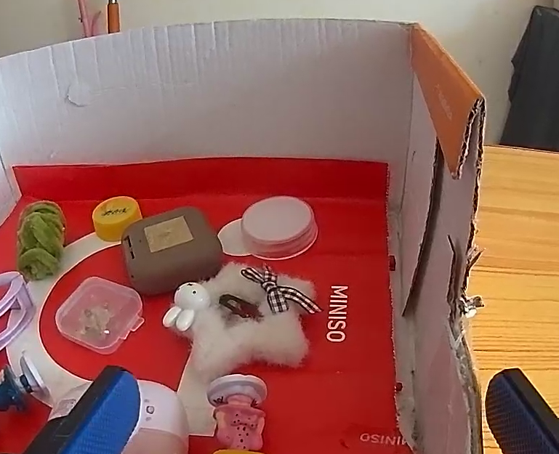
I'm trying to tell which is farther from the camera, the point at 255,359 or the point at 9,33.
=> The point at 9,33.
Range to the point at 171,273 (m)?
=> 0.209m.
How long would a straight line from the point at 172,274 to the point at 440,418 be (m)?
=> 0.138m.
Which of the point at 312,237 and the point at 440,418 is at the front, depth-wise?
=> The point at 440,418.
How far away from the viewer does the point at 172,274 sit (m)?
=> 0.209m.
